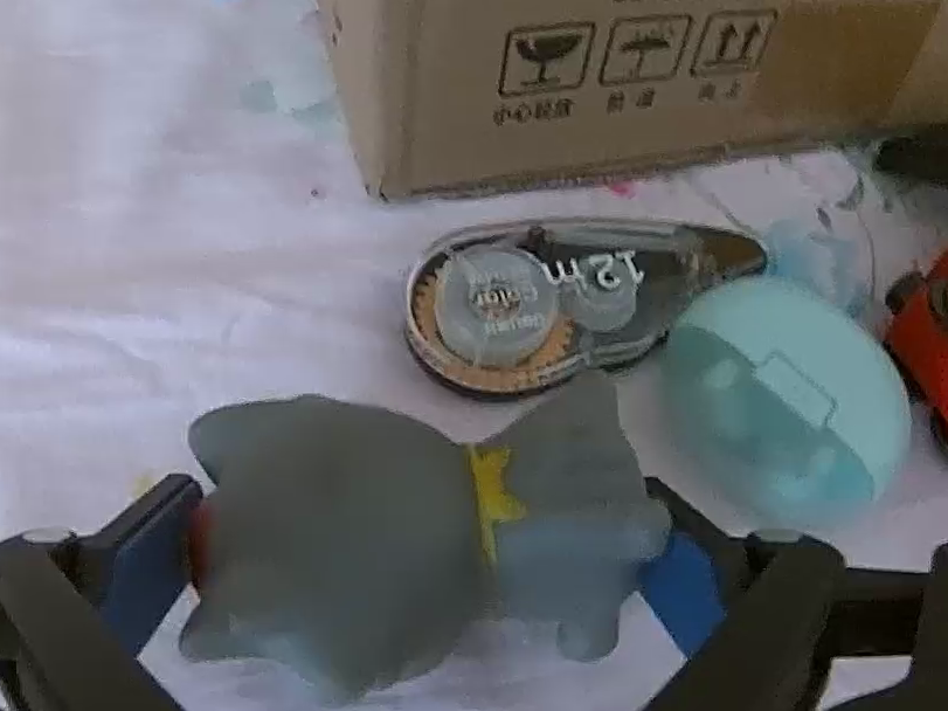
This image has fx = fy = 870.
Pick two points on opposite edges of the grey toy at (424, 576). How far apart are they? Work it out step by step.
True span ~ 4.0 cm
Edge pixels: (411, 417), (432, 666)
Span in the image = sqrt((432 - 411)**2 + (666 - 417)**2) = 250 px
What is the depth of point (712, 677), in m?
0.07
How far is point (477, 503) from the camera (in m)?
0.13
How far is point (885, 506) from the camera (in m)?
0.17
